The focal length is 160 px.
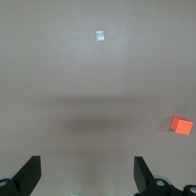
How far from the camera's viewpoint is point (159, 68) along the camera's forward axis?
1.809 ft

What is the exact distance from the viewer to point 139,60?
54.6 cm

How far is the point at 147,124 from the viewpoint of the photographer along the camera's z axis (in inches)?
23.41

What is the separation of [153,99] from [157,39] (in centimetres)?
20.8

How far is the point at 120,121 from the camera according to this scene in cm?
59.3

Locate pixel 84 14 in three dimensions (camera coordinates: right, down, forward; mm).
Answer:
(-43, -270, 515)

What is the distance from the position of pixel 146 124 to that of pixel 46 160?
420mm

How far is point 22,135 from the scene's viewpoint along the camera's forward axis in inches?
23.84

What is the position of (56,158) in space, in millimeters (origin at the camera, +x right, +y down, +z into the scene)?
(-167, 242, 626)

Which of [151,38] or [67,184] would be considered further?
[67,184]

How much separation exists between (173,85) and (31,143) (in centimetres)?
57.5

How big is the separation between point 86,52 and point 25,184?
47.6 centimetres

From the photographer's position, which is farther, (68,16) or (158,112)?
(158,112)

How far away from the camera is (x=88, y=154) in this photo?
2.039ft

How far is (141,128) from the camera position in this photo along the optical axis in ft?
1.96

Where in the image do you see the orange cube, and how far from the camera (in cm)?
(181, 125), 54.5 cm

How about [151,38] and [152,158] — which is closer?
[151,38]

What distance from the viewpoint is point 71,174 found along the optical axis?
641 mm
